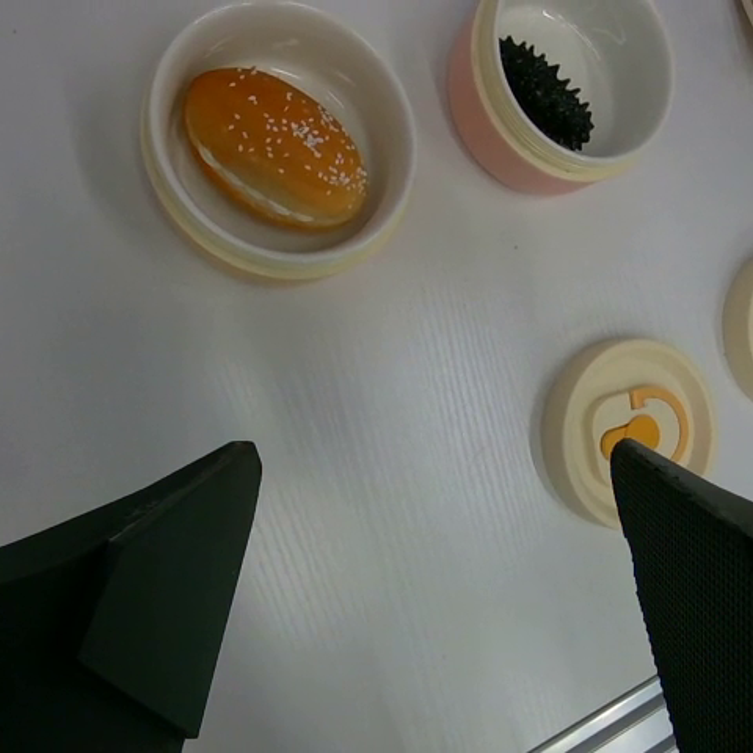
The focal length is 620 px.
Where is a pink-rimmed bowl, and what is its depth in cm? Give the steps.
Pixel: (607, 46)
Opposite edges: (449, 97), (670, 97)
Apparent size = 670 - 449 = 221 px
True size ≈ 12.1 cm
Distance = focal length × true size / apparent size = 620 × 12.1 / 221 = 33.9 cm
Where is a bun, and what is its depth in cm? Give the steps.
Pixel: (269, 145)
Opposite edges: (187, 91), (362, 208)
Apparent size = √((362 - 187)² + (208 - 91)²) = 211 px
True size ≈ 8.3 cm
Distance = focal length × true size / apparent size = 620 × 8.3 / 211 = 24.4 cm
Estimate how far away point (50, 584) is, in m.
0.072
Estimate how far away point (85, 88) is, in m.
0.269
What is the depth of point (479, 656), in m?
0.338
